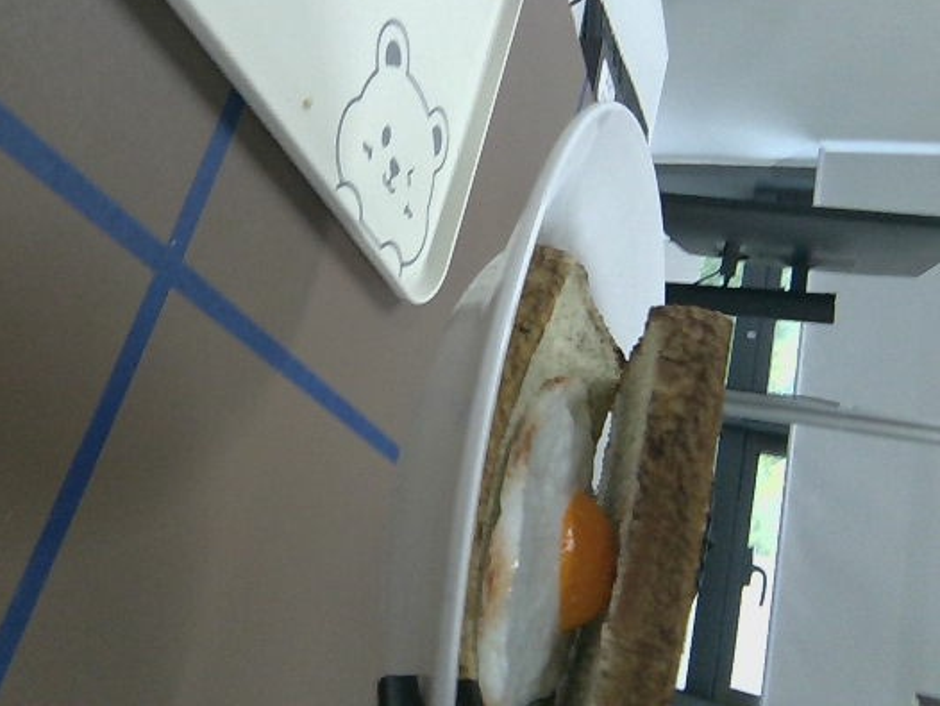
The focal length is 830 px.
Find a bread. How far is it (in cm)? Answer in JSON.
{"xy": [656, 483], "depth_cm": 16.1}
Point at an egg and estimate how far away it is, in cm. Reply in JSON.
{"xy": [520, 644], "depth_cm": 15.0}
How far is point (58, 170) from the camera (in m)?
0.242
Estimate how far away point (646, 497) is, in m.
0.160
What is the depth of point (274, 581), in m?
0.365
